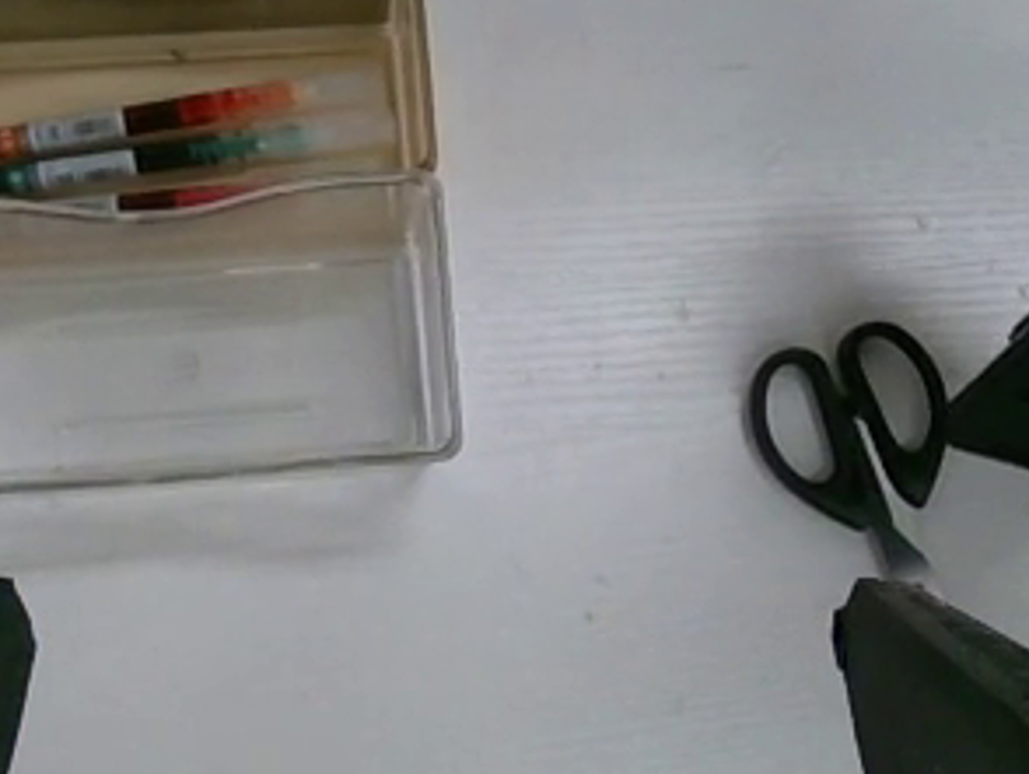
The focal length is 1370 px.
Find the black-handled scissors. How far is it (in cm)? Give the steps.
Pixel: (845, 492)
Endpoints: (761, 453), (943, 453)
Span in the image = 943 - 761 = 182 px
Real span ~ 6.1 cm
Depth = focal length * real span / span in the image = 1370 * 6.1 / 182 = 45.9 cm
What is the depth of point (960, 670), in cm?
11.5
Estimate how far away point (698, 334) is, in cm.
44.9
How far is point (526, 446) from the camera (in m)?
0.438
